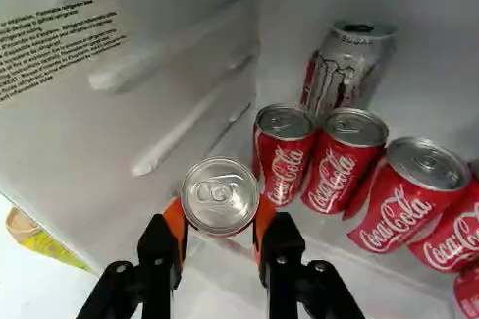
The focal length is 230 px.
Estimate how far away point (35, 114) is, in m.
0.126
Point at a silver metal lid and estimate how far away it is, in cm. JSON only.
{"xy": [219, 195], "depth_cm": 16.0}
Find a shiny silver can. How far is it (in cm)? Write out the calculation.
Position in the image: (349, 68)
Edge pixels: (320, 122), (366, 23)
Span in the image = sqrt((366 - 320)^2 + (122 - 23)^2) = 109 px
Physical span: about 10.6 cm
Distance from the camera = focal length * physical span / span in the image = 230 * 10.6 / 109 = 22.4 cm
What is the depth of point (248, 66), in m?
0.349
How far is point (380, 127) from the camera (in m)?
0.199
